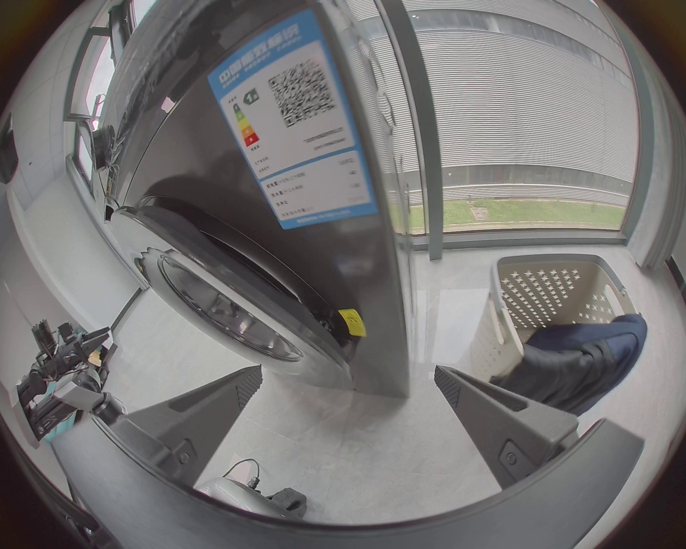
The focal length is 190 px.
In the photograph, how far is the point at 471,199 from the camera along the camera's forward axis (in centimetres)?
75.0

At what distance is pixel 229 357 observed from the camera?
0.813 m

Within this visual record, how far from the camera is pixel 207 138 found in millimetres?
84

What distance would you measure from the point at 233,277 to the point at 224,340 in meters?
0.413

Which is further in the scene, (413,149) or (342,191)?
(413,149)

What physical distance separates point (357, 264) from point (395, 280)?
32mm

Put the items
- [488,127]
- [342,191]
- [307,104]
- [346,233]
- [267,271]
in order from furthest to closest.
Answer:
[488,127] → [267,271] → [346,233] → [342,191] → [307,104]

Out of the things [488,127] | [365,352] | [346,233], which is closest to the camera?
[346,233]

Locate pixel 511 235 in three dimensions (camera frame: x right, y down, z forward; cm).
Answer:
(86.5, -20.1, 74.6)

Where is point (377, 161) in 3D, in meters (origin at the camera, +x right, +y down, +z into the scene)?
(0.017, -0.057, 0.084)

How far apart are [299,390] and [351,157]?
2.413 feet

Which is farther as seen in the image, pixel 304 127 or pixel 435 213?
pixel 435 213

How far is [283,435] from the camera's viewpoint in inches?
19.51

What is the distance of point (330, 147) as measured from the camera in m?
0.080

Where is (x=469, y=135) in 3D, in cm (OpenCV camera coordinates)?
(51.7, -56.9, 56.0)

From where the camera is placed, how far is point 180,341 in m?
1.022

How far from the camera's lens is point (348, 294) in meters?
0.163

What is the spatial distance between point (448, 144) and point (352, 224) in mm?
840

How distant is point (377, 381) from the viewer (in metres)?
0.373

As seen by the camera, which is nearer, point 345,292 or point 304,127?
point 304,127

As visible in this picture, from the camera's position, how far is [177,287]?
31.0 centimetres

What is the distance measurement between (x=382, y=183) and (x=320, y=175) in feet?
0.110

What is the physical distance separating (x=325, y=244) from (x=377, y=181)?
5.6cm
